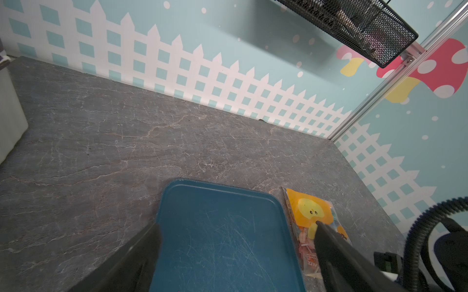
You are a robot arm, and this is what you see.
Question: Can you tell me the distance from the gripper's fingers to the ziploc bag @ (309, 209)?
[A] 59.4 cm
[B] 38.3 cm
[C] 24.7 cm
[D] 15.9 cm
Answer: [B]

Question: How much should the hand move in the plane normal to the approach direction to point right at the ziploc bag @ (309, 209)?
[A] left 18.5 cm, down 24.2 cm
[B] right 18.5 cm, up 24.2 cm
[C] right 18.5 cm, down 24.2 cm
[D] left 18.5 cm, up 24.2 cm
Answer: [C]

